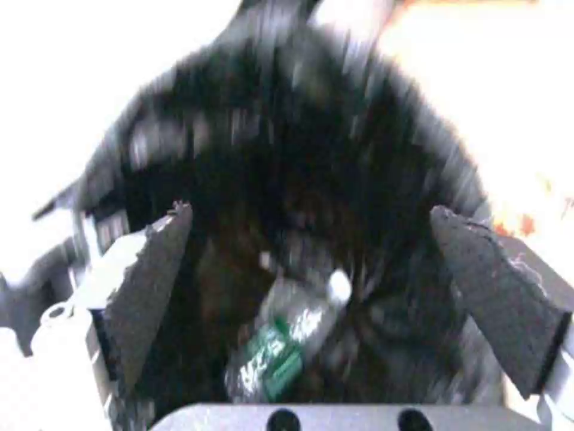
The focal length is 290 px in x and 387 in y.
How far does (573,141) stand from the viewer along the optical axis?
1.843ft

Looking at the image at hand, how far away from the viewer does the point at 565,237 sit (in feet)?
1.56

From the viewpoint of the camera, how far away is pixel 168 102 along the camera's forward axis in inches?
9.01

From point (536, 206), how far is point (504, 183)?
60 mm

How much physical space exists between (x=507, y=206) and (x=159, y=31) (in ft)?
2.13

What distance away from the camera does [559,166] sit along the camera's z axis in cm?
54.3

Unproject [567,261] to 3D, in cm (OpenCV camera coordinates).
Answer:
(44.1, 5.4, 45.6)

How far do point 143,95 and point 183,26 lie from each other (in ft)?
1.11

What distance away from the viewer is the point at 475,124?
0.66m

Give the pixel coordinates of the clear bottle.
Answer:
(287, 341)

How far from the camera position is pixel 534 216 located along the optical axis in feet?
1.66

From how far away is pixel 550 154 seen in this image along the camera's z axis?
1.844ft

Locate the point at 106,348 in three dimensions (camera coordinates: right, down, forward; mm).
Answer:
(-45, 25, 72)

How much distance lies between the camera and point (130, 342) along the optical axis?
7.9 centimetres
